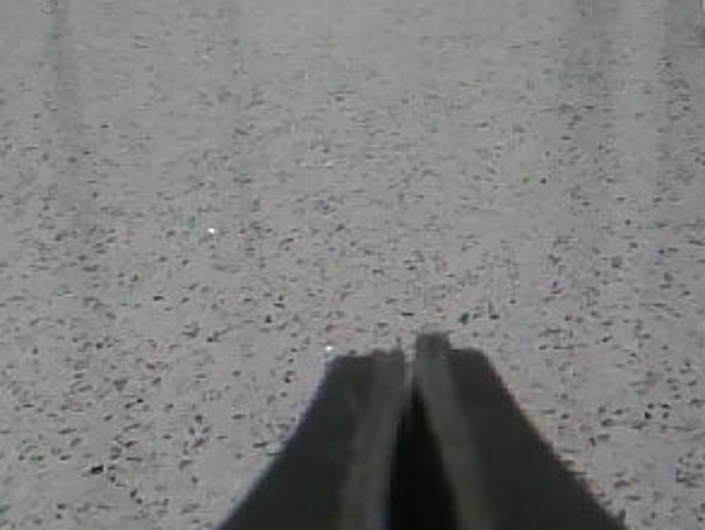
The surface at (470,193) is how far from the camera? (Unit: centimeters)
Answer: I'd estimate 32.9 cm.
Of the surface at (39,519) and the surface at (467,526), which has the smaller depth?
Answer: Closer: the surface at (467,526)
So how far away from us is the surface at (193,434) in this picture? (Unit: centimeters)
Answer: Roughly 24.8 cm from the viewpoint.
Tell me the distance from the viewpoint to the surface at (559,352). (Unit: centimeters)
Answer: Roughly 25.9 cm from the viewpoint.
